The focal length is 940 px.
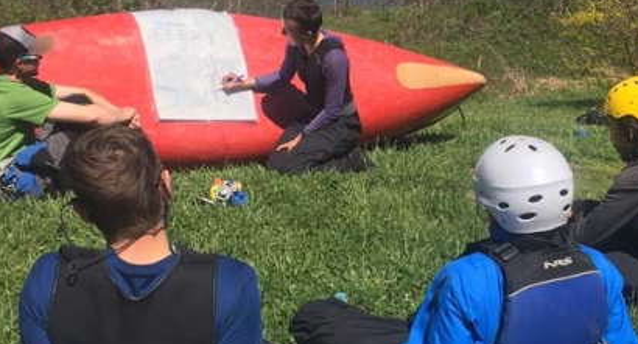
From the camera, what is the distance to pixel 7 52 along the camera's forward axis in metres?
5.68

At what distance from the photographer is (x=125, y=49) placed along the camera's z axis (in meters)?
6.95

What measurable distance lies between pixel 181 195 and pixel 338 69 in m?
1.66

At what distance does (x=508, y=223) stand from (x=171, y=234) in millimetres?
2785

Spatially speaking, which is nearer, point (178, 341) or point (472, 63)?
point (178, 341)

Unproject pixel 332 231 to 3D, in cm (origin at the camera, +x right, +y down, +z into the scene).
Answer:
(8, 33, 525)

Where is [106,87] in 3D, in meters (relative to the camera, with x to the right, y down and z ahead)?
(-1.45, -0.58, 6.76)

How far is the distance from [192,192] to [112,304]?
3.87 m

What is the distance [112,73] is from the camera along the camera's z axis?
6.82m

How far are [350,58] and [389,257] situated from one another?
3.30 m

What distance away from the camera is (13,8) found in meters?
10.3

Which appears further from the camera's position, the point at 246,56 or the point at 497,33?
the point at 497,33

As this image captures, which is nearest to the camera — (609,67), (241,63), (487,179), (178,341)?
(178,341)

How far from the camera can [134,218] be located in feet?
6.91

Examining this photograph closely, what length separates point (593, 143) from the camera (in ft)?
27.5

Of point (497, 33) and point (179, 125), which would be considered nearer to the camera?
point (179, 125)

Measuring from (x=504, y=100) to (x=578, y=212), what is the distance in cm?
833

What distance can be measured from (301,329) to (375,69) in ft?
14.2

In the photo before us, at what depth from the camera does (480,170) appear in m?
2.69

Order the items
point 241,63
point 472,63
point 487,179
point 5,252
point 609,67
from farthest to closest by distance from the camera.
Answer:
point 472,63 → point 609,67 → point 241,63 → point 5,252 → point 487,179

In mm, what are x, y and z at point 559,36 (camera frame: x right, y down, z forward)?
(4017, -2276, 15488)

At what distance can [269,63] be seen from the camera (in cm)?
733

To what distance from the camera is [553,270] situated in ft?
8.64
